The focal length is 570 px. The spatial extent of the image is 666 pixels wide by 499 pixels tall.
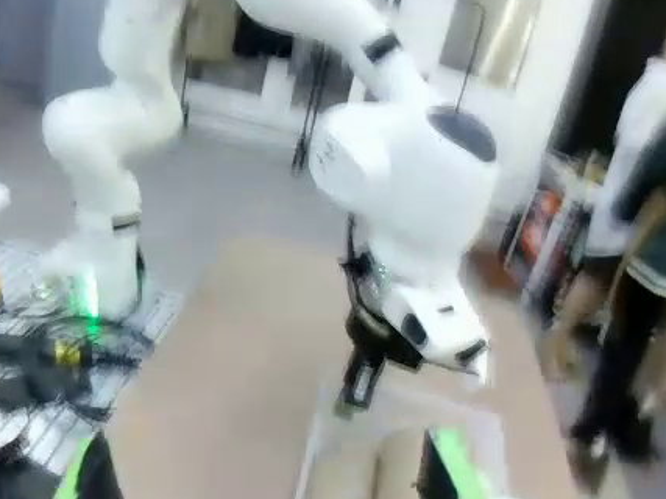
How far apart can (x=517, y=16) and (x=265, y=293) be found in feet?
11.429

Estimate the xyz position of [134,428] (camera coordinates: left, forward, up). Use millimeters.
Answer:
(214, 569, -195)

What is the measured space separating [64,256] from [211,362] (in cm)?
37.2

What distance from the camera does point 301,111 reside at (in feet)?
13.112

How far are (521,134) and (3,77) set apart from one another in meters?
4.139

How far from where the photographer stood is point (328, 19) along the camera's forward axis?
0.552 m

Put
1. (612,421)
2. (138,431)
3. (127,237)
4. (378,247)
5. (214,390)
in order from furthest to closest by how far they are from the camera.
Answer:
(612,421) > (127,237) > (214,390) > (138,431) > (378,247)

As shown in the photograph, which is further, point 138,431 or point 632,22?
point 632,22

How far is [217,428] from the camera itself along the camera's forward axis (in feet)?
1.988

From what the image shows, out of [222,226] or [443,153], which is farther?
[222,226]

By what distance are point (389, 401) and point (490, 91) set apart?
3.610m

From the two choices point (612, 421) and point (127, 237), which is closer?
point (127, 237)

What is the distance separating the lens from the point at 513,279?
328.9 centimetres

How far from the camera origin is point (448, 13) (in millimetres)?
3637

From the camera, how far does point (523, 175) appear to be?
401.3cm

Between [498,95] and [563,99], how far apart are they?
1.624 feet

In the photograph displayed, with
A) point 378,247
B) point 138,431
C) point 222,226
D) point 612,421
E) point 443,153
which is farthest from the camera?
point 222,226

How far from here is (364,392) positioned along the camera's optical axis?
1.775 ft

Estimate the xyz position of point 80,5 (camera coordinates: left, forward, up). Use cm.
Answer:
(178.3, 356.4, 181.5)

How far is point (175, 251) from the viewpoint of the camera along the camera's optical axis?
2586 mm

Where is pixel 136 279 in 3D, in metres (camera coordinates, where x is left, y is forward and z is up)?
(0.355, 0.980, -0.053)

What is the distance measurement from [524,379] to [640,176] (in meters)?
1.208

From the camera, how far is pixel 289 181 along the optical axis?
3.729 m
